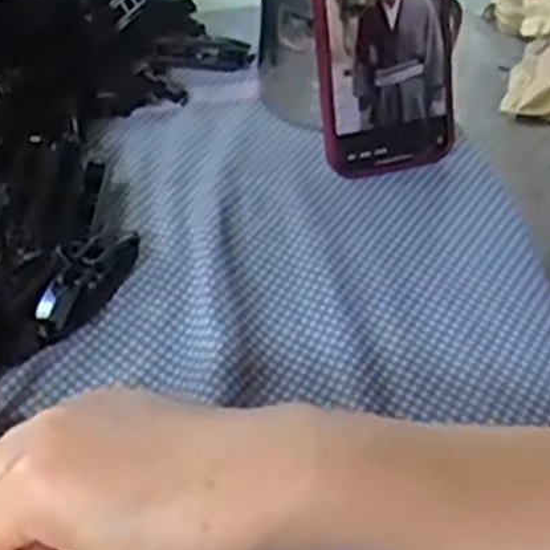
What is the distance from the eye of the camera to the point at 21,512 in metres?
0.293

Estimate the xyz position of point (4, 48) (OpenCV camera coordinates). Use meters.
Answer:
(-0.152, -0.128, 0.547)

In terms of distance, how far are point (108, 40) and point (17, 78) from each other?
76 mm

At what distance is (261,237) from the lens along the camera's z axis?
49.5cm

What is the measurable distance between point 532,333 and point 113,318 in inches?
7.74

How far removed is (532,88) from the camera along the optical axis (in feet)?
6.958

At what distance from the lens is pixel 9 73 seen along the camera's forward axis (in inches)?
21.36

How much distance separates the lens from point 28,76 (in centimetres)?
54.9

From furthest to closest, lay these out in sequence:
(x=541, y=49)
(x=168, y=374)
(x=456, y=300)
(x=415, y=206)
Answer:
(x=541, y=49)
(x=415, y=206)
(x=456, y=300)
(x=168, y=374)

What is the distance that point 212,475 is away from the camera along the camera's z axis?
0.952 ft

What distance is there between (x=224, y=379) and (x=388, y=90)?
0.205 meters

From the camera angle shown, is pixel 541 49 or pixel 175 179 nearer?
pixel 175 179

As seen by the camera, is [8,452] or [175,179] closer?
[8,452]

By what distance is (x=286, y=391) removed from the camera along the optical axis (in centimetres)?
41.9

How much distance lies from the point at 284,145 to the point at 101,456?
308 mm

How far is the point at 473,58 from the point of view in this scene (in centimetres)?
219.6

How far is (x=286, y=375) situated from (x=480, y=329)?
0.099m

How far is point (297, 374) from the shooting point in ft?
1.398

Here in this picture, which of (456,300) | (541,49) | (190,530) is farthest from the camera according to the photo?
(541,49)

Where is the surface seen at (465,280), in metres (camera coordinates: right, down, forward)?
(0.095, 0.003, 0.485)

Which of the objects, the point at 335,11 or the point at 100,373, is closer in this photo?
the point at 100,373

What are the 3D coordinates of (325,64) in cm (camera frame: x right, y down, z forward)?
(2.7, -11.4, 52.6)

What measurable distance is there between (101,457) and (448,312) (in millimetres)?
221
